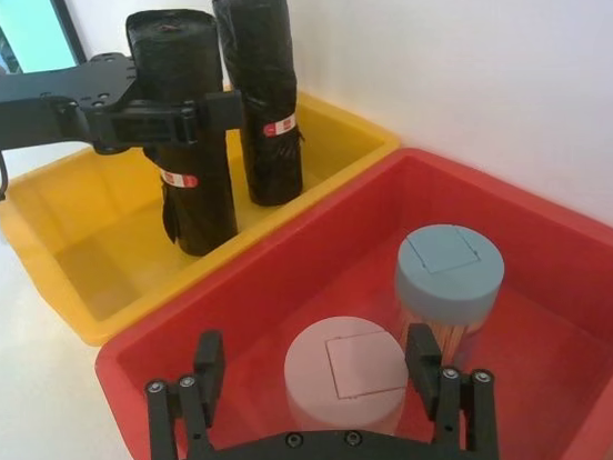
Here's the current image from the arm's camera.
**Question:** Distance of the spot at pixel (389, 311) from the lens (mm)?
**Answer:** The camera is 272 mm from the spot at pixel (389, 311).

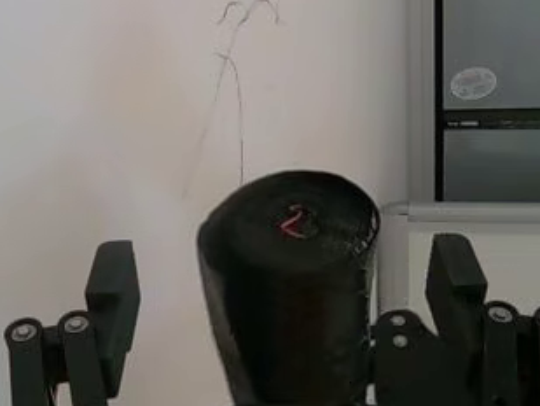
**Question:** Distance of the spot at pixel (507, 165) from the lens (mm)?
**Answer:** The camera is 1252 mm from the spot at pixel (507, 165).

